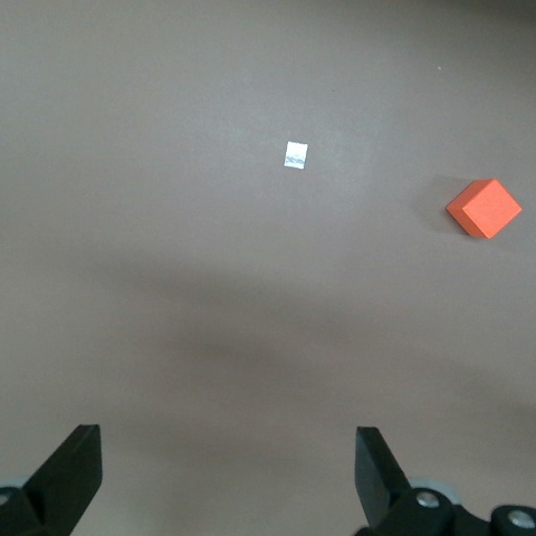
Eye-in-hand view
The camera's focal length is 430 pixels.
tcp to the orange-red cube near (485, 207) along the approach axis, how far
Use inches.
Approximately 13.0 in

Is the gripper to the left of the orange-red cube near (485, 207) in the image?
Yes

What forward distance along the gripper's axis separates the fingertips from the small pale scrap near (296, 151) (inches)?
Approximately 14.8 in

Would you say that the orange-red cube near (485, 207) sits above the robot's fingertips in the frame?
Yes

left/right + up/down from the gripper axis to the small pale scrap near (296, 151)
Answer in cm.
Right by 5.7 cm / up by 17.7 cm

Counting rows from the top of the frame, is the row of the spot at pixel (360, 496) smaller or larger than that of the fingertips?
Larger

